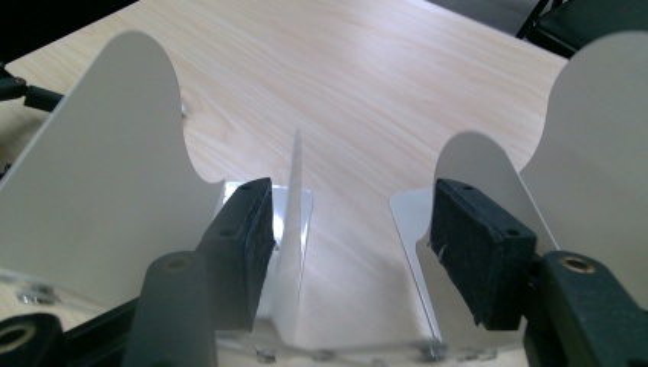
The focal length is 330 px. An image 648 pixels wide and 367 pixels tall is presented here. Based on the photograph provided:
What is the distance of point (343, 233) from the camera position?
282 mm

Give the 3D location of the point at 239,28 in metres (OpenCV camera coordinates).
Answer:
(-0.110, -0.201, 0.430)

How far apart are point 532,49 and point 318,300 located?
40.5 centimetres

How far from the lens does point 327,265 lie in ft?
0.879

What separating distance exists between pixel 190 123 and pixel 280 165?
0.111 meters

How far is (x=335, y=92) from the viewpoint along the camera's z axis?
1.216 feet

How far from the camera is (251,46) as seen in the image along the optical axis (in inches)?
16.18

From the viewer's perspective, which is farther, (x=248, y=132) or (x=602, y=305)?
(x=248, y=132)

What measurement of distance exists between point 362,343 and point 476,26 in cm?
41.8

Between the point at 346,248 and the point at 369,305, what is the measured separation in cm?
4.8

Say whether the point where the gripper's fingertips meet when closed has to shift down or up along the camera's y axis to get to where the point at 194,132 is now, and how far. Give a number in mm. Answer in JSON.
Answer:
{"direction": "up", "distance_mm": 58}

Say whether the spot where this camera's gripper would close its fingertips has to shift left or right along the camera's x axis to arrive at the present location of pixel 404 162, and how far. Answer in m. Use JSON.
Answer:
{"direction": "right", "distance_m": 0.069}

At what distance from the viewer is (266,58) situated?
0.399 meters

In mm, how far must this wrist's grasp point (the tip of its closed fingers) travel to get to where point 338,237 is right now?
173

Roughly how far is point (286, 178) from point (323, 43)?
7.99 inches

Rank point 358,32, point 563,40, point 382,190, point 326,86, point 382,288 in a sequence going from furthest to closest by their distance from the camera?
point 563,40, point 358,32, point 326,86, point 382,190, point 382,288

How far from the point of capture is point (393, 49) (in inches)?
16.17

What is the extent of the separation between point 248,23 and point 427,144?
0.933 ft

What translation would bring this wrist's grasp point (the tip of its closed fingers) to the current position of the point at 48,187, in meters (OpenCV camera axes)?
(-0.107, -0.005, 0.005)

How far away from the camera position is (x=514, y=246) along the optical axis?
2.76 inches

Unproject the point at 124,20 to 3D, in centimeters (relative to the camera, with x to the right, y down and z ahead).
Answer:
(-26.4, -21.5, 43.7)

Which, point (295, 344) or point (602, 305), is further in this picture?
point (295, 344)

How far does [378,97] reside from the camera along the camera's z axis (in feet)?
1.207

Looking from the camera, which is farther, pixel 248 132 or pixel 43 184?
pixel 248 132

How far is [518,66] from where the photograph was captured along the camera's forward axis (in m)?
0.398

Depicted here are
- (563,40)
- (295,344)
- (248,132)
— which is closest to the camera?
(295,344)

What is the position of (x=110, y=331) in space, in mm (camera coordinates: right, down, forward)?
(-41, 28, 63)
